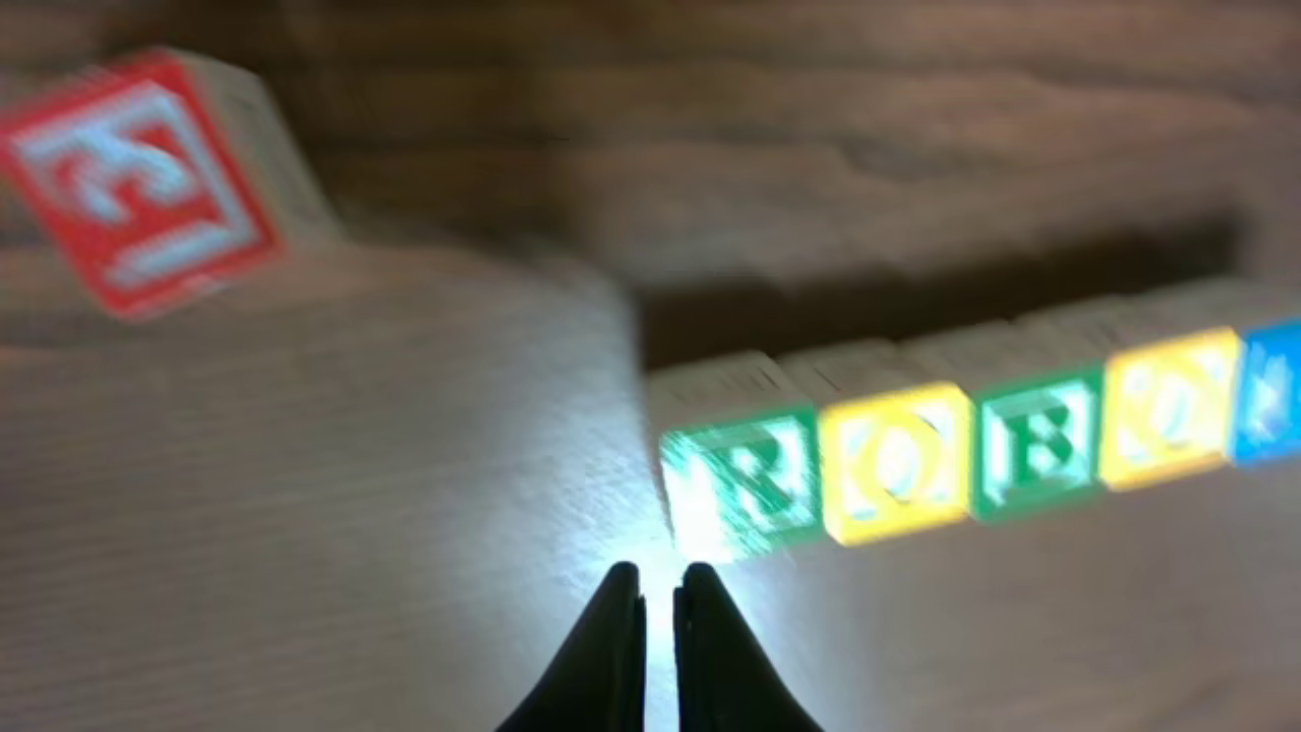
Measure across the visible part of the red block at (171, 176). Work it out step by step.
Physical size ≈ 3.9 cm
Endpoints: (54, 235), (281, 122)
Size in the image = sqrt((281 - 54)^2 + (235 - 122)^2) = 254 px
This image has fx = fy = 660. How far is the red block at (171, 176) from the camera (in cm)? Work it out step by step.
Depth = focal length * physical size / size in the image = 660 * 3.9 / 254 = 10.1 cm
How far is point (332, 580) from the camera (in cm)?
15.3
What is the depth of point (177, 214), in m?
0.097
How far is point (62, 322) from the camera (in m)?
0.127
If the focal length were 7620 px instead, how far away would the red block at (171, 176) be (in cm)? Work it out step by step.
Depth = focal length * physical size / size in the image = 7620 * 3.9 / 254 = 117.0 cm
